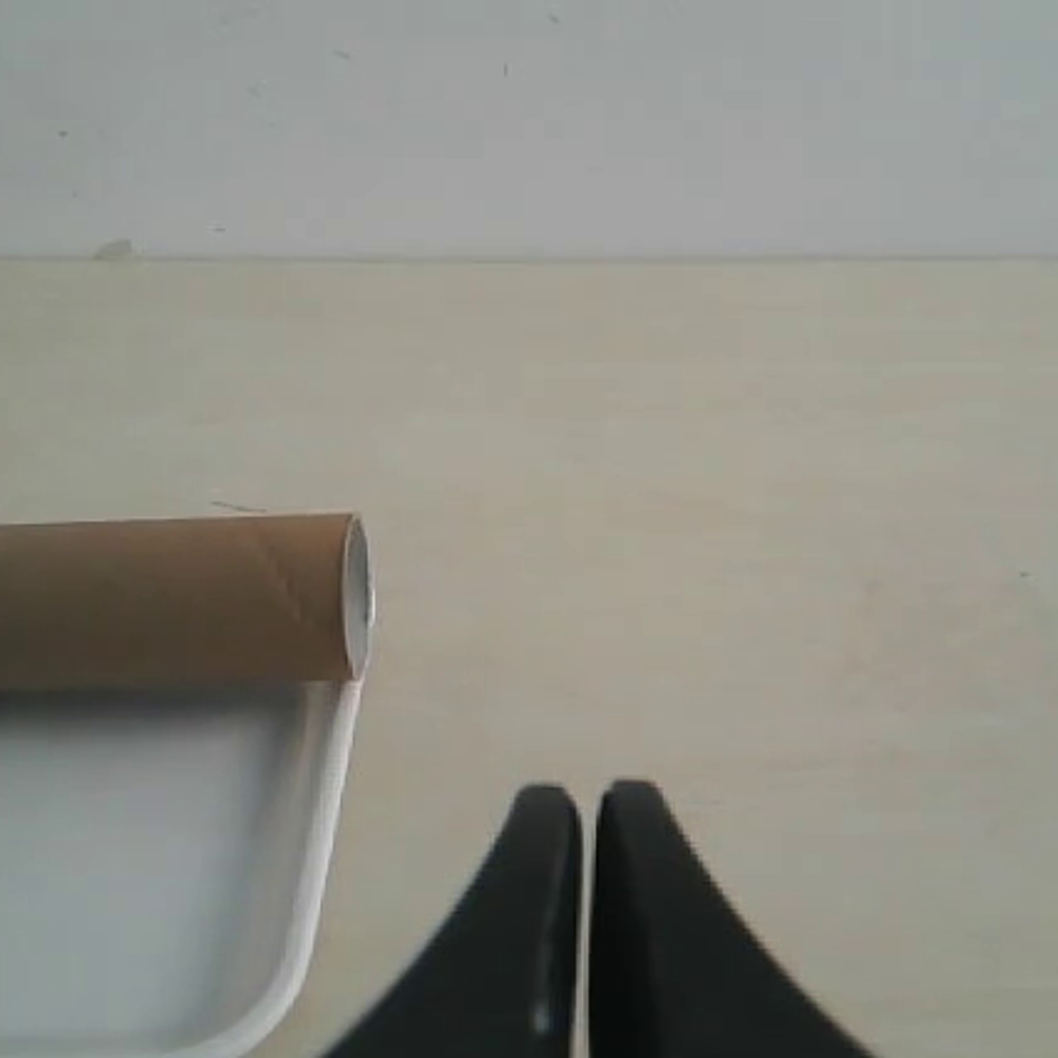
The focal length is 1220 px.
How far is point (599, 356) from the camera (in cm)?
58.0
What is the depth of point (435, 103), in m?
0.608
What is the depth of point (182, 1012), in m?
0.298
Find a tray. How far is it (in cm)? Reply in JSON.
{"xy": [65, 887], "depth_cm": 32.7}
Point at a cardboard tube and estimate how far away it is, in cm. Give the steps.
Pixel: (75, 607)
Edge pixels: (86, 525), (92, 686)
Span in the image = √((92 - 86)² + (686 - 525)²) = 161 px
Actual span ≈ 4.6 cm
Depth = focal length · actual span / span in the image = 1220 · 4.6 / 161 = 34.9 cm
